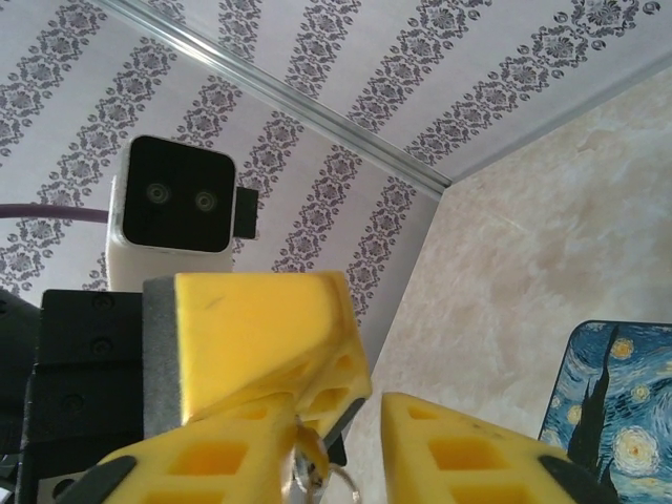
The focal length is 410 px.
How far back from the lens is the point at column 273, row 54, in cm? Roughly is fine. About 73 cm from the camera.
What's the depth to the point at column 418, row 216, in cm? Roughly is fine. I'd say 87 cm.
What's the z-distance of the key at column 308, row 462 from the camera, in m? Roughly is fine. Estimated at 0.10 m.
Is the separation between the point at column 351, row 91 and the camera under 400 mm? No
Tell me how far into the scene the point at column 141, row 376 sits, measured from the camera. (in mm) It's roughly 132 mm from the lens.
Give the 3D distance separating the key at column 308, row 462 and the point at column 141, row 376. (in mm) Close to 67 mm.
